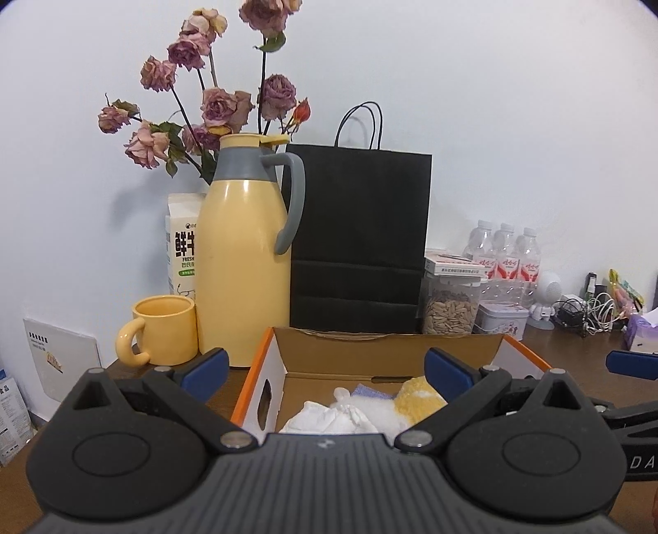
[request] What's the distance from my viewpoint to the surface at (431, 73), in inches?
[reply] I'd say 21.2in.
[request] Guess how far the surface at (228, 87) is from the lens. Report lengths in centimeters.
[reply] 55.1cm.
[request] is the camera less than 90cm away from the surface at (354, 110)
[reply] yep
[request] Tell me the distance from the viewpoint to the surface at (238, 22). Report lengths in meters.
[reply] It's 0.509m away.
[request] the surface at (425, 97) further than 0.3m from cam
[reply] yep
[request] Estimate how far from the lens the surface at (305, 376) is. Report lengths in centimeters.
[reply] The camera is 38.2cm from the surface at (305, 376).
